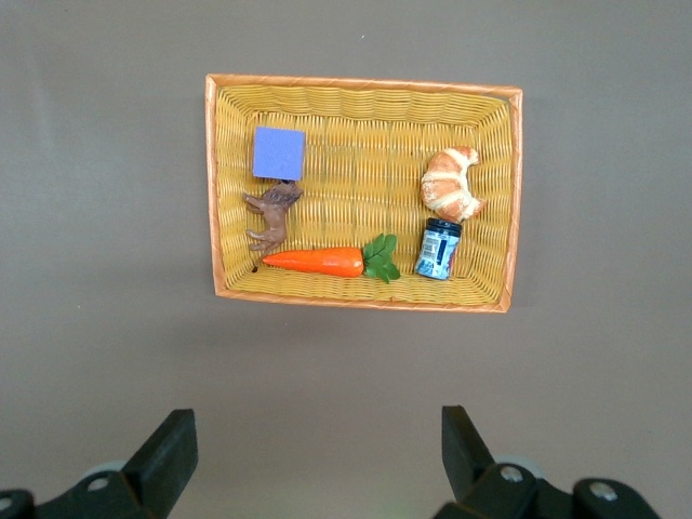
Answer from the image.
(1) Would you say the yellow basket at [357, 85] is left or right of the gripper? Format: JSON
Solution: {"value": "right"}
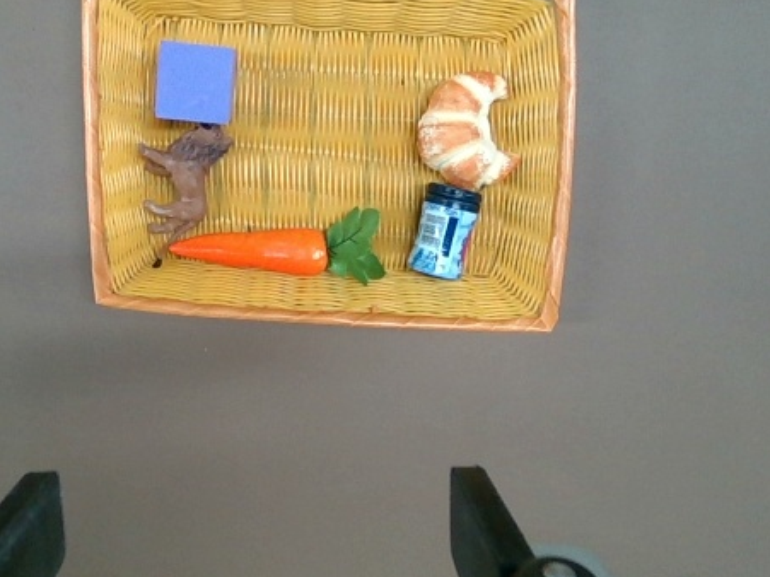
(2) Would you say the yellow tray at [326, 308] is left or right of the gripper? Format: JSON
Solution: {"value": "right"}
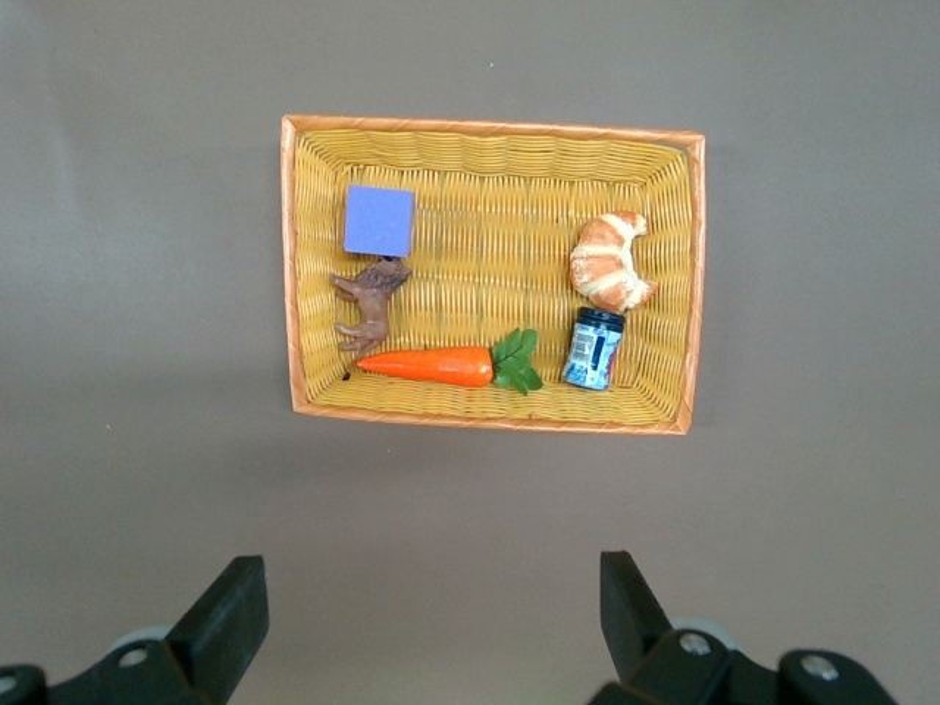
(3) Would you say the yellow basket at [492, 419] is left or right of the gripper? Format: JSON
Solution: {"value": "right"}
